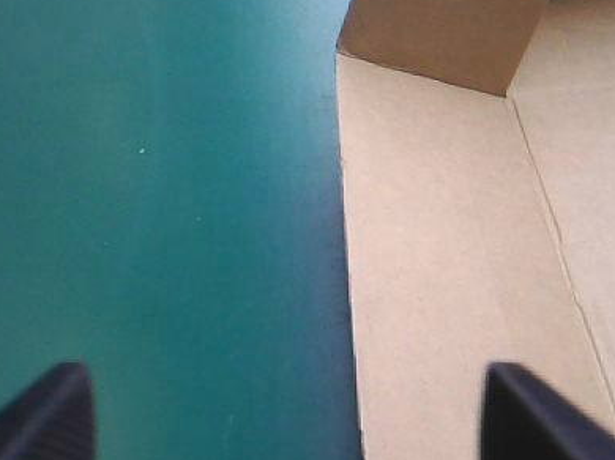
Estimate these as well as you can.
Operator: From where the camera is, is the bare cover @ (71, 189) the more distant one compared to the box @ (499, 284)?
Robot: Yes
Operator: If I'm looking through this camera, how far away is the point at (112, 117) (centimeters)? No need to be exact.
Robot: 45 cm
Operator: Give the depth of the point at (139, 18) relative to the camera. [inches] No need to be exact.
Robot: 21 in
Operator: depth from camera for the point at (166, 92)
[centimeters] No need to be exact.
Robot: 47 cm
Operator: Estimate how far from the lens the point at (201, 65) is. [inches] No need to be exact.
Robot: 19 in
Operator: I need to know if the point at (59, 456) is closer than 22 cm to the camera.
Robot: Yes
